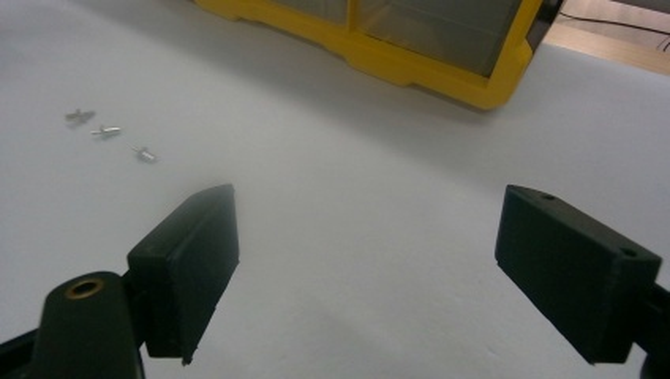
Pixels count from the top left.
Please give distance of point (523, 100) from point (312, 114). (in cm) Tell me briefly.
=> That's roughly 16.9 cm.
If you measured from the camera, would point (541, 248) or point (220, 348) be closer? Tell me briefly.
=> Point (541, 248) is nearer.
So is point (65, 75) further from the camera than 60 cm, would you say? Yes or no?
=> no
